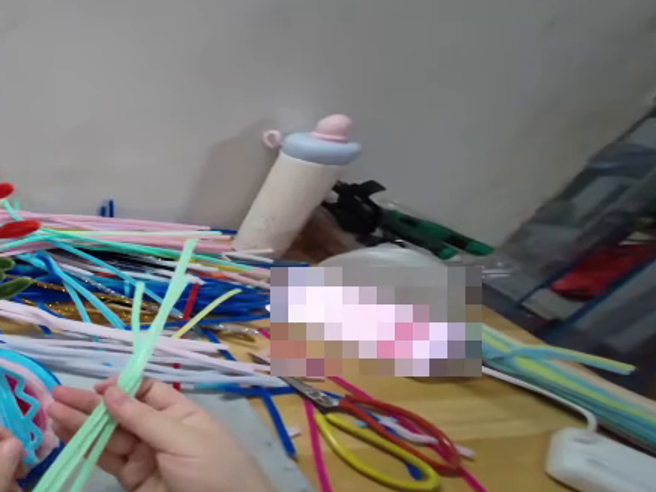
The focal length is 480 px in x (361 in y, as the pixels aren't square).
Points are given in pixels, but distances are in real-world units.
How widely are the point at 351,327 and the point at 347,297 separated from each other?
0.135ft

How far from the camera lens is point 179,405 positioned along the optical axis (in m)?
0.283

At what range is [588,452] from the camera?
53.0 cm

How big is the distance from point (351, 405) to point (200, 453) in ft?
0.852

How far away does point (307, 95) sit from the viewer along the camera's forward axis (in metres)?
0.690

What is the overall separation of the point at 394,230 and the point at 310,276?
16.6 centimetres

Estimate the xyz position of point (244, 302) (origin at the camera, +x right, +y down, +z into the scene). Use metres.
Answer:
(-0.074, 0.080, 0.563)

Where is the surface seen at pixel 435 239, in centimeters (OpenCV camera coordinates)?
(10.4, -0.7, 70.0)

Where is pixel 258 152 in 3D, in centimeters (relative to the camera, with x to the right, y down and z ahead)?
(-7.6, -15.9, 68.2)

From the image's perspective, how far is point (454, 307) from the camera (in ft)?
1.901

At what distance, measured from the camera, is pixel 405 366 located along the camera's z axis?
1.885ft

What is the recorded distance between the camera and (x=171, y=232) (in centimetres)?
58.5

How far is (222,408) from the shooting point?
1.379 ft

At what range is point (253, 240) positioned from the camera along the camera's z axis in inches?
27.58

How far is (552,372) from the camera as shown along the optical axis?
0.606 metres
